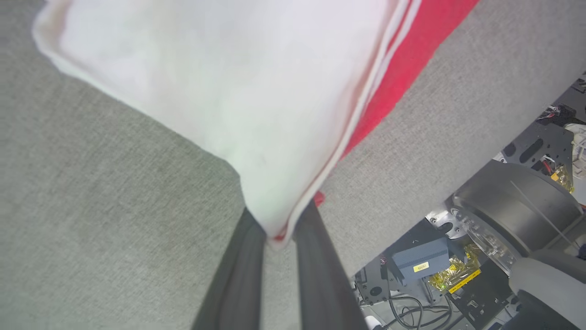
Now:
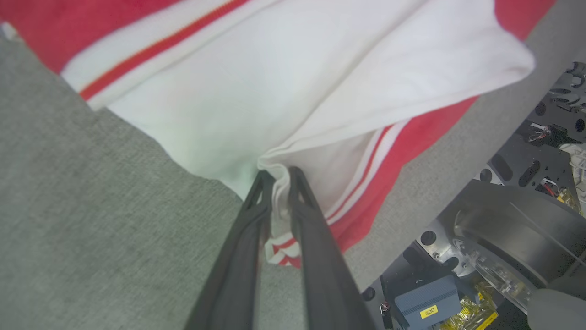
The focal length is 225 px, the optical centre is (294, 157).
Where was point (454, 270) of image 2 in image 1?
[447, 233]
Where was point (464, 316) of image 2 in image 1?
[451, 271]
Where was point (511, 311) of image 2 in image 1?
[493, 270]
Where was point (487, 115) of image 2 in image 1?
[508, 116]
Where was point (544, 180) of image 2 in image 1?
[543, 157]
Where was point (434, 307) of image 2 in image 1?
[426, 263]
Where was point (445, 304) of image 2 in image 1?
[436, 261]
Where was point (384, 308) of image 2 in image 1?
[382, 262]
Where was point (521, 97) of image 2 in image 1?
[541, 100]
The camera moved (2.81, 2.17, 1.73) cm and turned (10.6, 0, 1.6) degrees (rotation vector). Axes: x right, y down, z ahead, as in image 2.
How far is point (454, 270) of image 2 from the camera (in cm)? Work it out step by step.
Same point in image 1: (447, 233)
Lens distortion: small
With the camera's turn undone = (447, 233) rotated by (-10.6, 0, -1.6) degrees = (463, 278)
Disparity in x = 463 − 454 = 9 px, too small to triangulate
Estimated depth ≈ 41.5 cm
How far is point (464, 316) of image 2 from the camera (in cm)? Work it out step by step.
Same point in image 1: (451, 271)
Lens distortion: too large to triangulate
Estimated depth ≈ 42.9 cm
